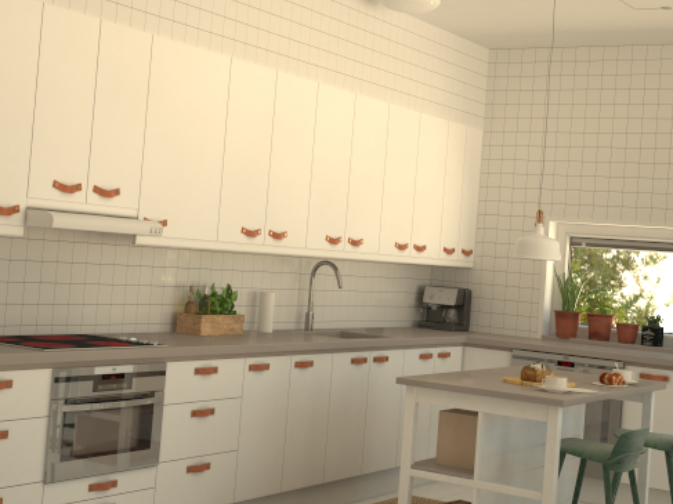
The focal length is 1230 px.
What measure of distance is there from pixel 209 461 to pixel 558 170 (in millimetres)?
3612

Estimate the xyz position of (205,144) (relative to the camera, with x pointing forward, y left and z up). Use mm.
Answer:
(5884, 634, 520)

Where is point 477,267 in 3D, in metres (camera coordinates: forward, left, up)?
(8.52, -0.97, -0.10)

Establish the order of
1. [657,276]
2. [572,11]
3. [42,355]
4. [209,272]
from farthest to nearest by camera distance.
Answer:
[657,276] → [572,11] → [209,272] → [42,355]

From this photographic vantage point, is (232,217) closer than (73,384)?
No

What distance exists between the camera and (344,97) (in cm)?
694

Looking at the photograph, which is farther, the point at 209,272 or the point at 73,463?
the point at 209,272

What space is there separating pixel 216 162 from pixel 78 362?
1434 mm

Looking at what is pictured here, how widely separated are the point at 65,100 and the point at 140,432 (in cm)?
145

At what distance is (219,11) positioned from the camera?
592 cm

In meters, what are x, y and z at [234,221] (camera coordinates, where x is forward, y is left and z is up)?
(6.12, 0.51, 0.15)

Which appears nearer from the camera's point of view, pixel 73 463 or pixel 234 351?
pixel 73 463

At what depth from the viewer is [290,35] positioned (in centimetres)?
646

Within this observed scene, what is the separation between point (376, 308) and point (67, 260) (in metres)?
2.91

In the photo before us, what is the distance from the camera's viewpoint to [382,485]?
7250 mm

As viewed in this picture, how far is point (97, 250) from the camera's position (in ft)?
19.0

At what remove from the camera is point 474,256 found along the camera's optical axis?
336 inches

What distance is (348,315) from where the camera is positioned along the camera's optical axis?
779 cm

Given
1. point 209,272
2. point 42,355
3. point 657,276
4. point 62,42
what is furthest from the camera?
point 657,276

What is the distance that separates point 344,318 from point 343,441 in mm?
1182

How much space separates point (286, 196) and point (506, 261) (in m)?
2.40

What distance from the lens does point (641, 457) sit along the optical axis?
6.27 m

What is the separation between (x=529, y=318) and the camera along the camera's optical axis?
831 centimetres
